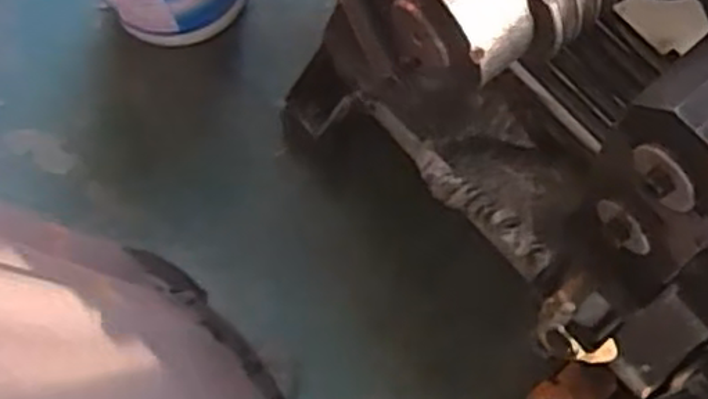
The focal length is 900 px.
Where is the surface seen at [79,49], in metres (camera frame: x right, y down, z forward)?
(-0.518, -0.292, 1.778)

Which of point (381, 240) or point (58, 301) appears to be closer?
point (58, 301)

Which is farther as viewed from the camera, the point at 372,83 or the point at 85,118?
the point at 85,118

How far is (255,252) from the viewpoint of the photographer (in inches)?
65.76

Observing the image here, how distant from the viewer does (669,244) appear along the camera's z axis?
0.415 m

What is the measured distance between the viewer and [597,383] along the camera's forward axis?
1350mm

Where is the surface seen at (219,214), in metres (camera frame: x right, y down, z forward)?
(-0.238, 0.023, 1.682)

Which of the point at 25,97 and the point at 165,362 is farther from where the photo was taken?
the point at 25,97

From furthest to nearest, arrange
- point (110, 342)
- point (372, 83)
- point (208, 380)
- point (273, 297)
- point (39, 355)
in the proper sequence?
point (273, 297), point (372, 83), point (208, 380), point (110, 342), point (39, 355)

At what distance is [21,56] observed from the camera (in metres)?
1.783

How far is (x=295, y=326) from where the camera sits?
1.636 m

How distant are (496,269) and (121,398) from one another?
47.74 inches

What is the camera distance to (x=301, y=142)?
1648mm

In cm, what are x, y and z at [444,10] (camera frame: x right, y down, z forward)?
(3.8, -7.9, 36.5)

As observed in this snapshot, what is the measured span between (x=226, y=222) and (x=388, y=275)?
0.315 m

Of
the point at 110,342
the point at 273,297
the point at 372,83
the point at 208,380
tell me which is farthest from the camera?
the point at 273,297

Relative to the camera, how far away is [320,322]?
5.339 feet

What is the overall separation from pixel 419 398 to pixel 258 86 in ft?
2.087

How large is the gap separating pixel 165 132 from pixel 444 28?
4.551ft

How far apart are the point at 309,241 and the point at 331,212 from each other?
0.216ft

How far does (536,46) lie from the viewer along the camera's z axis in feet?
1.271

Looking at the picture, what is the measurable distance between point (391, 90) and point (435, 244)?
300 mm

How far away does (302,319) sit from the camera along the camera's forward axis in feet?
5.367
